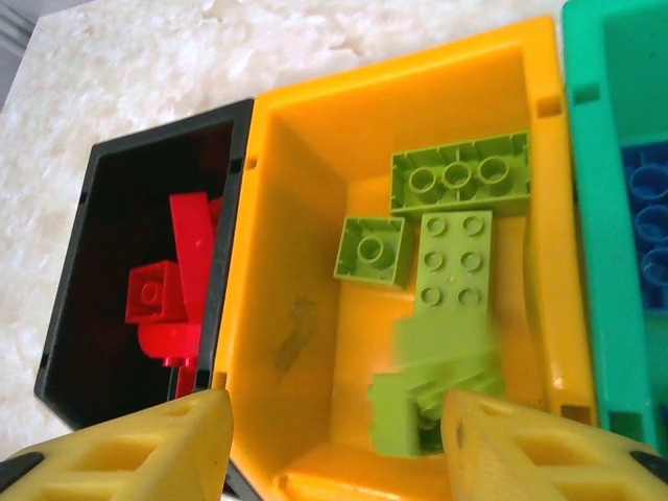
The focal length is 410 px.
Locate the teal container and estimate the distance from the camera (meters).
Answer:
[596, 210], 0.109 meters

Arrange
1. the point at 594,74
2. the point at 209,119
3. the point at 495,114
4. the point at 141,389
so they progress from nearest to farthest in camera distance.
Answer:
the point at 594,74
the point at 495,114
the point at 209,119
the point at 141,389

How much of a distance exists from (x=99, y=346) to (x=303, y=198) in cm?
14.2

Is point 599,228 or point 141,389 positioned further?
point 141,389

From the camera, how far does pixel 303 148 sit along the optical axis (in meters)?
0.197

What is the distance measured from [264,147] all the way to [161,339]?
0.132 metres

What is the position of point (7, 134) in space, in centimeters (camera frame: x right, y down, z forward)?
(-40.0, -14.8, 49.8)

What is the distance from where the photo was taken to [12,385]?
35.6 cm

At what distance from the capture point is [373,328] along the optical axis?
20.9 centimetres

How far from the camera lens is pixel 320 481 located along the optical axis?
0.160m

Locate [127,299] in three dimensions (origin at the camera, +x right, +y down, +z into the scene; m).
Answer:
(-0.122, 0.026, 0.241)

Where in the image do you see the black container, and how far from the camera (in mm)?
(116, 261), 237 mm

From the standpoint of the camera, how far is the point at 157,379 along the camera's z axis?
255 mm

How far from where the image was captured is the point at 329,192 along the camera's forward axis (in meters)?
0.219

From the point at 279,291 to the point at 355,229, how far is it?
0.056 m

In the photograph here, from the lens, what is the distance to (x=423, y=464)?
0.565 feet

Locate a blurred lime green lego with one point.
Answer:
[427, 390]

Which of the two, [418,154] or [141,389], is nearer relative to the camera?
[418,154]

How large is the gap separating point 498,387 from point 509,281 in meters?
0.053

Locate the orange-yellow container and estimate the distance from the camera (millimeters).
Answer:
(304, 210), 196 millimeters

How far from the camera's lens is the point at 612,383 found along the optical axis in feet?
0.321
